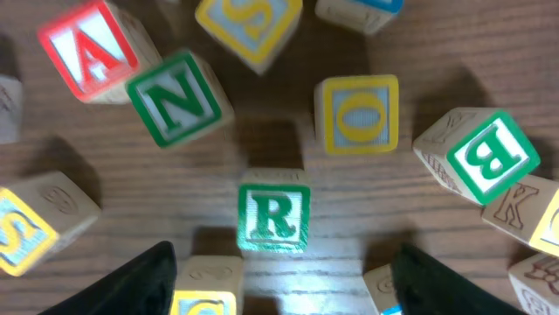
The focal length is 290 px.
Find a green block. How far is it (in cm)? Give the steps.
Pixel: (175, 92)
Endpoints: (159, 65), (201, 136)
Size in pixels = √((201 - 159)² + (136 - 65)²) = 82 px
Actual size ≈ 3.0 cm
Depth = focal length × actual size / size in pixels = 290 × 3.0 / 82 = 10.6 cm
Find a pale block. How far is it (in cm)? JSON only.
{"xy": [49, 211], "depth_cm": 12.2}
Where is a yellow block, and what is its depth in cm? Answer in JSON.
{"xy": [24, 217], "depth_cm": 11.7}
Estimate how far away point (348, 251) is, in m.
0.153
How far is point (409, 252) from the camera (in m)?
0.085
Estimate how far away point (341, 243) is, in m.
0.152
